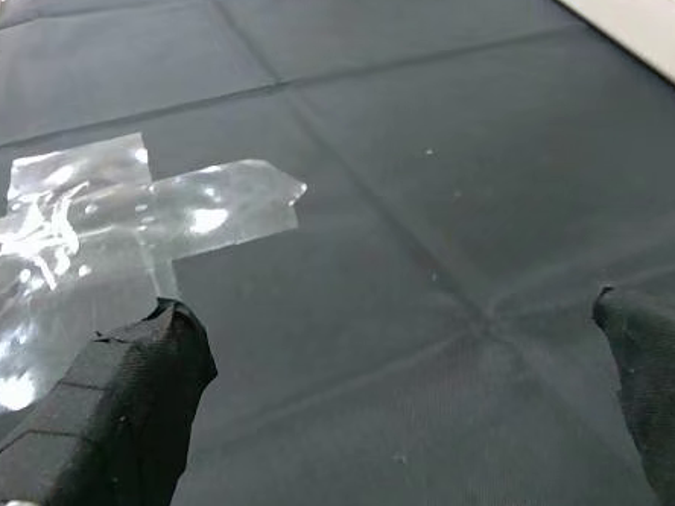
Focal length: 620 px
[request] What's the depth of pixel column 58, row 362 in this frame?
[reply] around 192mm
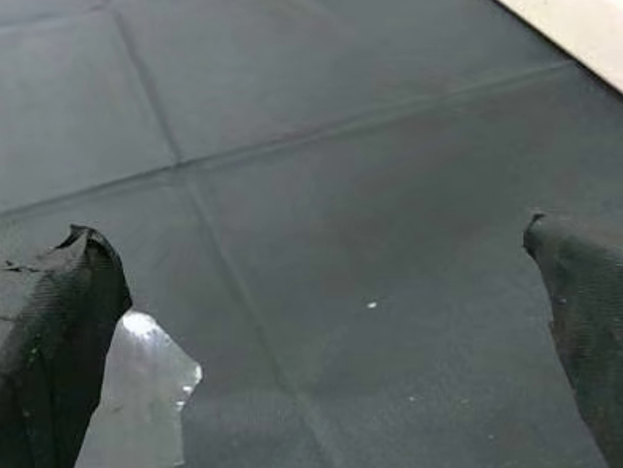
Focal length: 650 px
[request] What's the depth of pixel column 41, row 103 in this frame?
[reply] around 326mm
